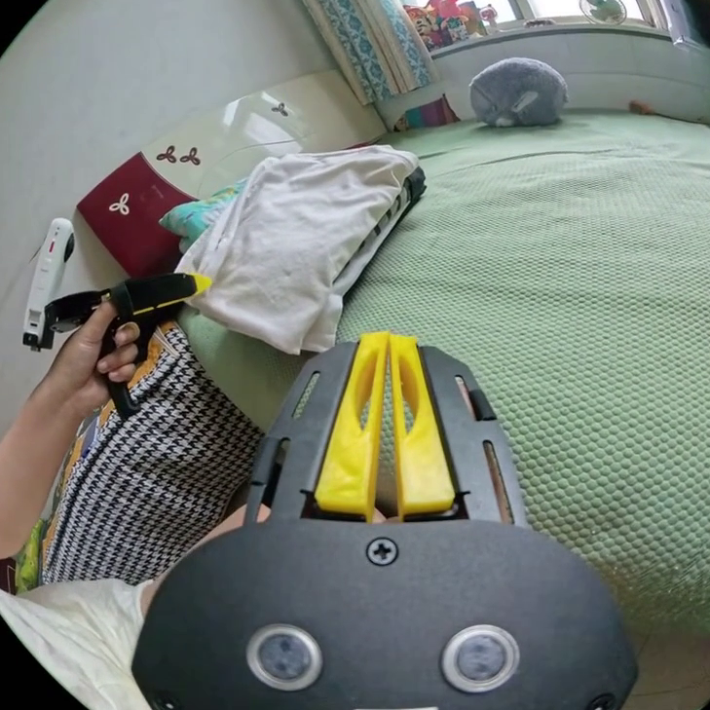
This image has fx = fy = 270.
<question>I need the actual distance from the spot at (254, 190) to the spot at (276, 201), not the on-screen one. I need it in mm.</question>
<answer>Best guess: 94 mm.</answer>
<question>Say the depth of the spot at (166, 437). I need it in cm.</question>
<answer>Its depth is about 69.8 cm.</answer>
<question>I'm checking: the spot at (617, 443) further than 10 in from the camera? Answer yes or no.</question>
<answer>No</answer>
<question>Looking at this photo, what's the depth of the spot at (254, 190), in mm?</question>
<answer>About 449 mm.</answer>
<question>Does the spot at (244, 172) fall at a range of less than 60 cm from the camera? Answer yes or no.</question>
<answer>No</answer>
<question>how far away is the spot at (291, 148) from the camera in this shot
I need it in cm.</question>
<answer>Its depth is about 117.8 cm.</answer>
